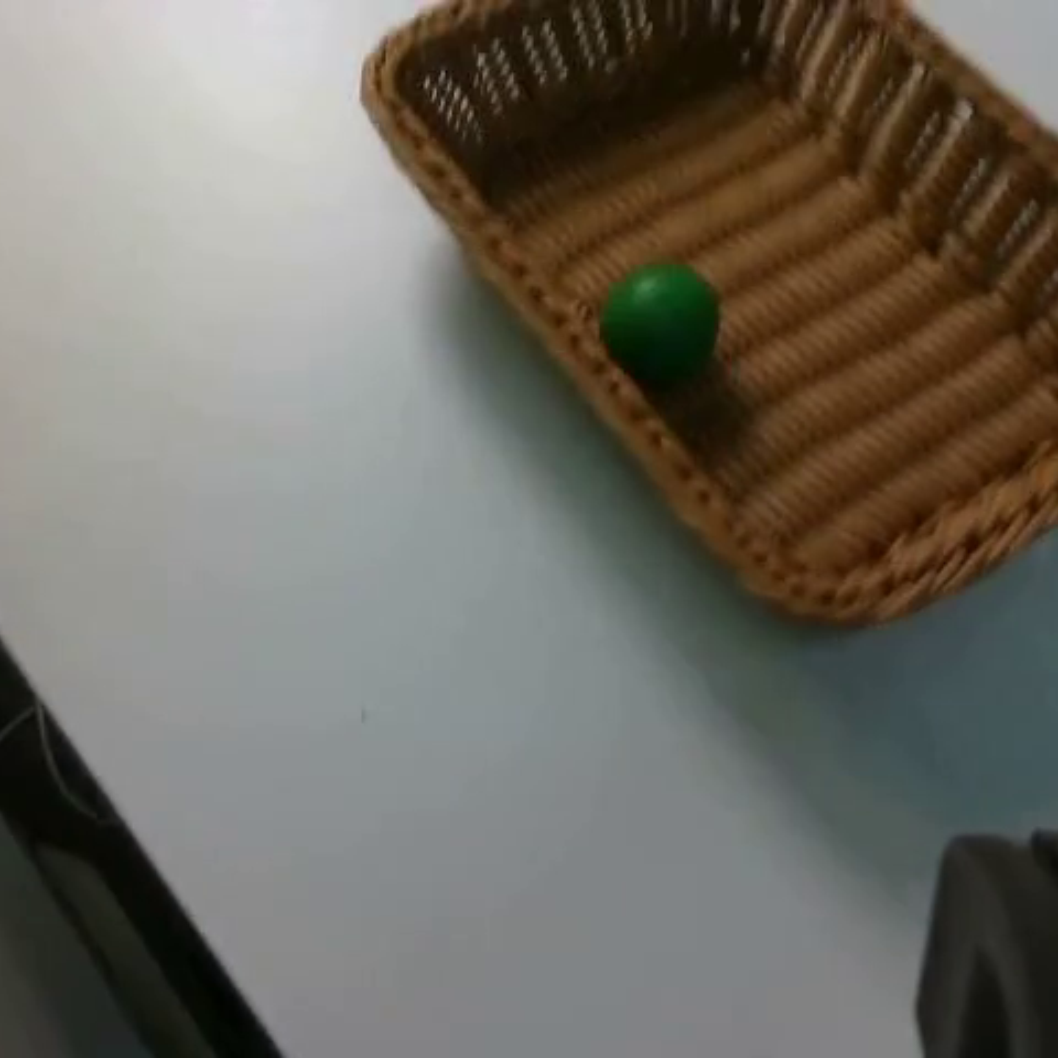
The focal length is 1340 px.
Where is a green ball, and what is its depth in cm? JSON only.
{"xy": [660, 320], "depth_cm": 45.8}
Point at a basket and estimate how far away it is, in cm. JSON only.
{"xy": [964, 342], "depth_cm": 50.0}
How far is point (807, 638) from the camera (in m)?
0.46
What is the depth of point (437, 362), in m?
0.51
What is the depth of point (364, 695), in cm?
45.6
